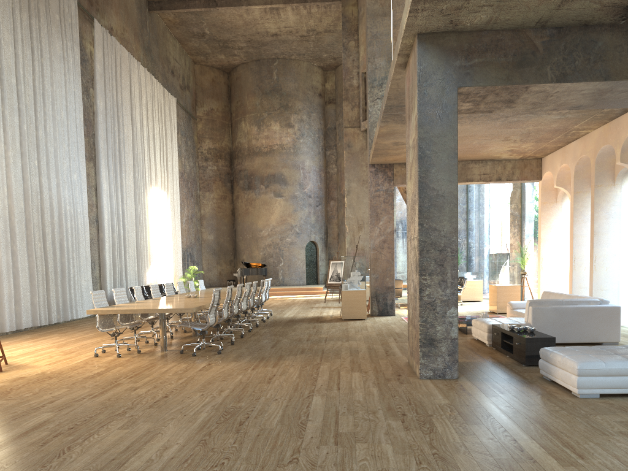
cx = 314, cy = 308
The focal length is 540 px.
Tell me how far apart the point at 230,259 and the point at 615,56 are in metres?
24.3

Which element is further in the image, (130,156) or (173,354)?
(130,156)

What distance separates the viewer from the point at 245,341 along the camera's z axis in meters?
9.68

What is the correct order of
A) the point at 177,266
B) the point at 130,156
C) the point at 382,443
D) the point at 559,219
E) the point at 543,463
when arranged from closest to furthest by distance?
the point at 543,463 < the point at 382,443 < the point at 559,219 < the point at 130,156 < the point at 177,266

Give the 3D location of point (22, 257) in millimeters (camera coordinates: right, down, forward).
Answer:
(-6481, -1138, 12003)

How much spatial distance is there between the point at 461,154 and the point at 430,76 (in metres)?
7.05

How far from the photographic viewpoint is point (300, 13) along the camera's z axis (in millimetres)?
21917

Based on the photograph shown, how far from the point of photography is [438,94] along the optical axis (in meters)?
5.96

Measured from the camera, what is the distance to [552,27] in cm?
584

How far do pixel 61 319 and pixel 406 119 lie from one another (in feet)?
33.9

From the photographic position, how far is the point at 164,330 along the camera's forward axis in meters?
8.78

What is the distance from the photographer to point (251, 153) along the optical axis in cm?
2730

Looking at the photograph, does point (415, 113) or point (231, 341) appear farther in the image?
point (231, 341)

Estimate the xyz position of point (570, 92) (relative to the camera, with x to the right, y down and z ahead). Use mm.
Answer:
(2970, -2493, 6237)

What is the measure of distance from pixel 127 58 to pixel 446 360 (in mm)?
16856

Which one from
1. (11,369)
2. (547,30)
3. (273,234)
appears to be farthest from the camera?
(273,234)

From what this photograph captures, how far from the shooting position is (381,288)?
1382 centimetres

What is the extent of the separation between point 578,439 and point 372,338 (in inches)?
231

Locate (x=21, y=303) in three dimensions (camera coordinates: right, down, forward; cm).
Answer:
(-641, -10, 1181)

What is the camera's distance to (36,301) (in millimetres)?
12377

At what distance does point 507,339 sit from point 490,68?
3.73m

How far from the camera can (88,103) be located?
15574mm

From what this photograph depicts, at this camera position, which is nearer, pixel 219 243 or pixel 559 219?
pixel 559 219
